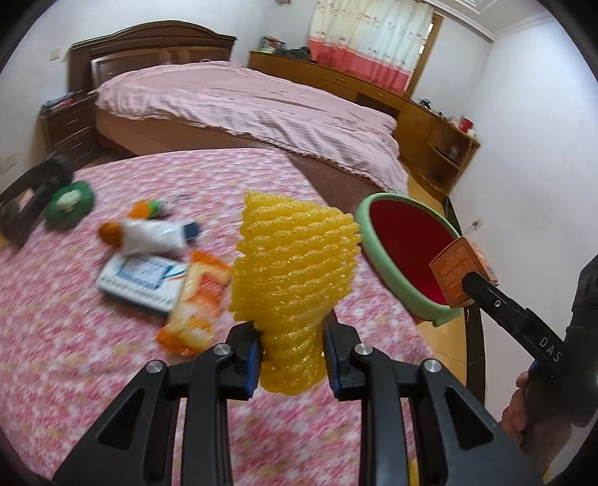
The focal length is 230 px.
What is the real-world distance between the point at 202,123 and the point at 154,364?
3.158 feet

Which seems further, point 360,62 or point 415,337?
point 360,62

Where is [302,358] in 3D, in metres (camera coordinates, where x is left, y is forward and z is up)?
(-0.003, 0.087, -0.046)

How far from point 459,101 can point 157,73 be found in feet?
11.153

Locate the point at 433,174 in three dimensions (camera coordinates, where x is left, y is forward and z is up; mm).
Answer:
(-1541, 2154, 822)

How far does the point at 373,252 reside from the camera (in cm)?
28.2

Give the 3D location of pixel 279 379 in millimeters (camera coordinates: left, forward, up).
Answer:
(7, 85, -56)

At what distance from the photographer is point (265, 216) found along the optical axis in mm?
84

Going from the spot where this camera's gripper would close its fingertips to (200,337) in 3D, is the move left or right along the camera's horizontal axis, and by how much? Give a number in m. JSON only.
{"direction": "left", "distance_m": 0.072}

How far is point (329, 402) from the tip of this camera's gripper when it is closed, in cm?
10.6

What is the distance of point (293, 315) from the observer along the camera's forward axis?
0.083 m

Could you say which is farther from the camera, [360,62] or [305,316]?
[360,62]

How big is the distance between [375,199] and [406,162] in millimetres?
2647

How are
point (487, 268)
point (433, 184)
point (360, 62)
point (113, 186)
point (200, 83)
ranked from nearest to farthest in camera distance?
point (487, 268) < point (113, 186) < point (200, 83) < point (433, 184) < point (360, 62)

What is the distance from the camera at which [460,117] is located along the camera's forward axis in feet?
6.423

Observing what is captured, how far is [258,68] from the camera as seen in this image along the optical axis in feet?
8.387

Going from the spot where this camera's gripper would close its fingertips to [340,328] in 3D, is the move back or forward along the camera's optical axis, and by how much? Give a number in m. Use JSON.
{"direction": "back", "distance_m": 0.039}

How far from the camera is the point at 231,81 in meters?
1.356

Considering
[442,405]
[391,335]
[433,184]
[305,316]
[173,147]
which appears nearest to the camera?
[442,405]

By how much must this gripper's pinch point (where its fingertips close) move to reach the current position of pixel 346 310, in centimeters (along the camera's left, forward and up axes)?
(-5.3, 10.4, -3.2)

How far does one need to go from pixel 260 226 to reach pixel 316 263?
2.6cm

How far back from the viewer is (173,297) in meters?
0.171

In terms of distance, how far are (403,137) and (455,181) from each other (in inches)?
37.06

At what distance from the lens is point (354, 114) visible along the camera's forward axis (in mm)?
1297

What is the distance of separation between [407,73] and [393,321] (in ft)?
11.257

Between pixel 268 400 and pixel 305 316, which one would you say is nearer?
pixel 305 316

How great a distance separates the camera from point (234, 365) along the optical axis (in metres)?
0.072
